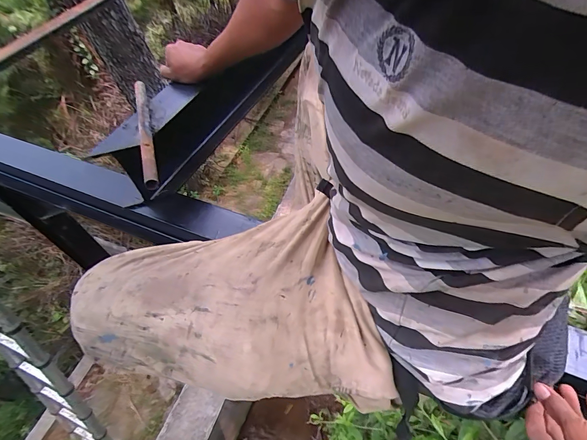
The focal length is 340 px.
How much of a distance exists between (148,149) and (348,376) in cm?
46.7

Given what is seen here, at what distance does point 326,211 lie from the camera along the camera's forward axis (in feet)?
1.45

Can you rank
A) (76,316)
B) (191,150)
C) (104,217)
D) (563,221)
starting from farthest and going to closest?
(104,217) → (191,150) → (76,316) → (563,221)

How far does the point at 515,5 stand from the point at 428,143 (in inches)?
2.49

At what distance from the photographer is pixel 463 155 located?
0.15m

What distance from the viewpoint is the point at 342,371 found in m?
0.36

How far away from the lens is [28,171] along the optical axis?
1.35m

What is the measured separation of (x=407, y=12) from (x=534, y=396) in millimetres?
456

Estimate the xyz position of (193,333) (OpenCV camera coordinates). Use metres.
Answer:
(-0.104, 0.118, 0.356)

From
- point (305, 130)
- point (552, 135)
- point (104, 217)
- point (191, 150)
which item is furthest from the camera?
point (104, 217)

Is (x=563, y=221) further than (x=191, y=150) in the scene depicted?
No

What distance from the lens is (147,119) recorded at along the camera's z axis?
2.070 ft

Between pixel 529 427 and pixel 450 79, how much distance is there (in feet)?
1.52

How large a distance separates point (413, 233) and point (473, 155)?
11.2cm

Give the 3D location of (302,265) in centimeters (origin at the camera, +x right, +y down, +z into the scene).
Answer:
(1.1, 5.4, 40.5)

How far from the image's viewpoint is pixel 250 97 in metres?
0.94

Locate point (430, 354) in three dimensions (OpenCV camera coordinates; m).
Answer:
(0.135, 0.132, 0.336)

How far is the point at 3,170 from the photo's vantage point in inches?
49.45

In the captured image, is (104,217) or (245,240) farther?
(104,217)

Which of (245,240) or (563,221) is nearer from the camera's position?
(563,221)

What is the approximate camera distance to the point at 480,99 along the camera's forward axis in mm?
122

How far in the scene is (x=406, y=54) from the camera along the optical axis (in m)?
0.14
